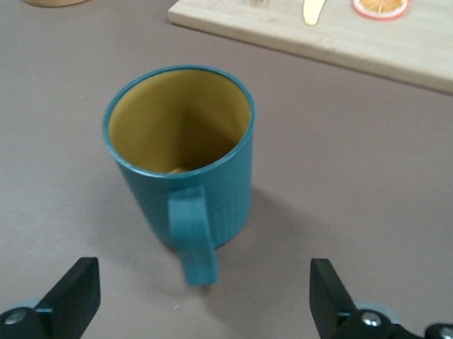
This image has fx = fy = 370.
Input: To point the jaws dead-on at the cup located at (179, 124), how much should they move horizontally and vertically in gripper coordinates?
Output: left 0.9 inches and up 2.6 inches
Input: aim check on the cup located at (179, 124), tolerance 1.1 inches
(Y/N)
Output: N
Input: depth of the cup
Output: 9.9 inches
